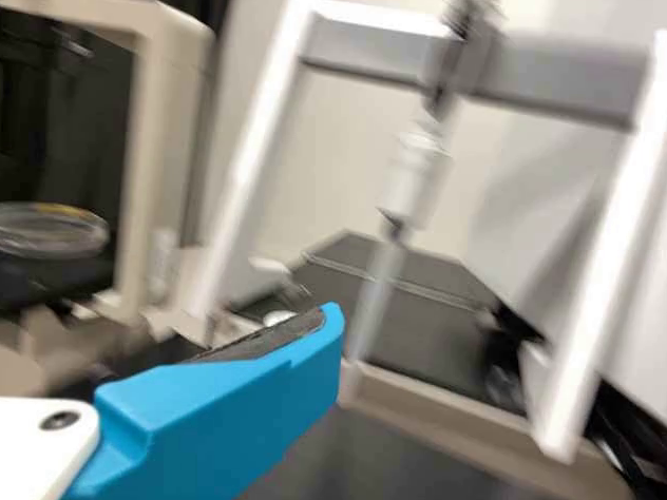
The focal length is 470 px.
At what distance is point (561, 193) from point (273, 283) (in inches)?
11.16

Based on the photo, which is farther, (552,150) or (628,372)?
(552,150)

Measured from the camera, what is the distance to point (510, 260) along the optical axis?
47.6 centimetres

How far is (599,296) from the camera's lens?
303mm

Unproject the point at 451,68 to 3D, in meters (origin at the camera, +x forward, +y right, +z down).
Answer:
(0.325, 0.080, -0.124)

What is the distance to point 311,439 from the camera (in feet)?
0.967

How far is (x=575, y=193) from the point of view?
387 millimetres

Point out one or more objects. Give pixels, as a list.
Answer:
- dish (46, 231)

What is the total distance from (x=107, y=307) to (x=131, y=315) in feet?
0.084

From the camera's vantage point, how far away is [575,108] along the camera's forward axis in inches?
13.02

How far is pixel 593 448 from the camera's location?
1.069ft

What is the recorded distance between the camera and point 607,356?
0.322 meters

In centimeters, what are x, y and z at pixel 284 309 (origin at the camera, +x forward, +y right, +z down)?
(48.5, -5.0, 6.1)

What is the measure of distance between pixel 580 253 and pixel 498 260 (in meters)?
0.147

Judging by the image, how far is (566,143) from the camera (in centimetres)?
42.3

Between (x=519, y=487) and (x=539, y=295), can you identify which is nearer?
(x=519, y=487)

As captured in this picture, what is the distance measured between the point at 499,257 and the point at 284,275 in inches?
9.04
